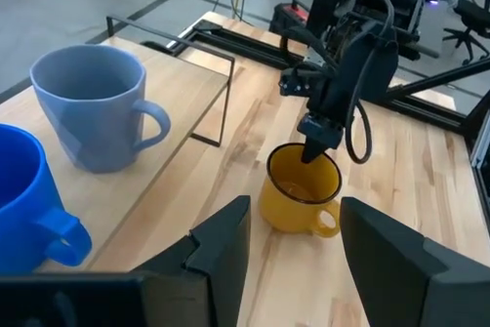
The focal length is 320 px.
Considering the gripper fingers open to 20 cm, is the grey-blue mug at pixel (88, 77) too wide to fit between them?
no

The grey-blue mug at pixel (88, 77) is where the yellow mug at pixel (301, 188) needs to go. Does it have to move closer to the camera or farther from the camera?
closer

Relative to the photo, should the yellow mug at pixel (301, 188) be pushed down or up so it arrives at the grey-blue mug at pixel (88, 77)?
up

